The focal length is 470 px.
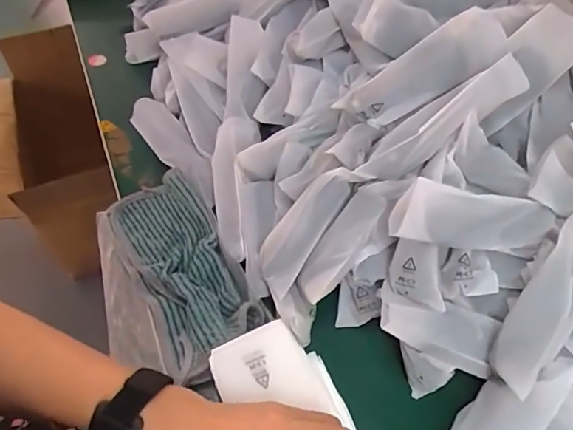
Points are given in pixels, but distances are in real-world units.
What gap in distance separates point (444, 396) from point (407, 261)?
11.7 centimetres

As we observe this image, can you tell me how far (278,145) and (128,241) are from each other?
179 millimetres

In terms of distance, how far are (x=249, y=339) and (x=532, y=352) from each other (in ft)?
0.73

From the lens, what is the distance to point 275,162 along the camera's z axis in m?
0.47

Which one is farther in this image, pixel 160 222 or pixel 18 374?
pixel 160 222

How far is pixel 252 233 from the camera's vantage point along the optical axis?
0.45 meters

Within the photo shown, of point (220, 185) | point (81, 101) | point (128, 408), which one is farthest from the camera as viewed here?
point (81, 101)

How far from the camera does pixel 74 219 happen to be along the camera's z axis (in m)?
1.10

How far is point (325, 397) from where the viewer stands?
15.79 inches

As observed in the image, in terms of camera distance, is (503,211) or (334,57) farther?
(334,57)

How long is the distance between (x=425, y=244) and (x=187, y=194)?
0.24m

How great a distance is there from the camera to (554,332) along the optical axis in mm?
368

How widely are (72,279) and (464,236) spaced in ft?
3.89

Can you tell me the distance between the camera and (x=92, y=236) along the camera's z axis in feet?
3.79

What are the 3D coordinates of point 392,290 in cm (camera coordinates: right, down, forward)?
(9.2, 6.6, 41.1)

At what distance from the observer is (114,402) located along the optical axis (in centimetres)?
31.4

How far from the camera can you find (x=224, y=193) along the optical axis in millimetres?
481

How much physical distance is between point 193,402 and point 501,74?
1.131ft

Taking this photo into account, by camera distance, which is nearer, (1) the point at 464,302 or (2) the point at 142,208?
(1) the point at 464,302

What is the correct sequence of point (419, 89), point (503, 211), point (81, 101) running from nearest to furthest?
point (503, 211) → point (419, 89) → point (81, 101)

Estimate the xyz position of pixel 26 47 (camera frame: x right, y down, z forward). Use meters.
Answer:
(-0.698, -0.449, 1.271)

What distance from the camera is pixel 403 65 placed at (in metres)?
0.43

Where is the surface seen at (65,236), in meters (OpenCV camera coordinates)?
(-0.535, 0.053, 1.145)
